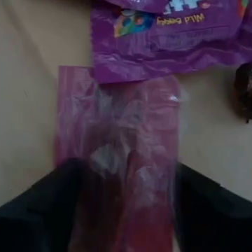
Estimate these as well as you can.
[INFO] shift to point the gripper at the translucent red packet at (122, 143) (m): right 0.001 and up 0.017
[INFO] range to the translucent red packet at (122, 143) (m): 0.092
